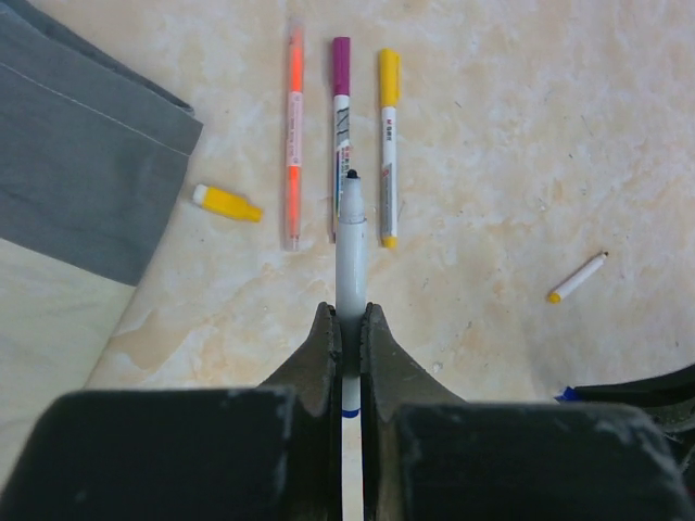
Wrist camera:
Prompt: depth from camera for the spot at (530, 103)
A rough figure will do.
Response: Roughly 37 centimetres.

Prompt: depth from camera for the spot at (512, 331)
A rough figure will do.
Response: Roughly 36 centimetres.

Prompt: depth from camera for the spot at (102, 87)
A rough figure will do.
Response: Roughly 20 centimetres.

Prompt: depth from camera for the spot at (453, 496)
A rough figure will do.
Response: Roughly 3 centimetres.

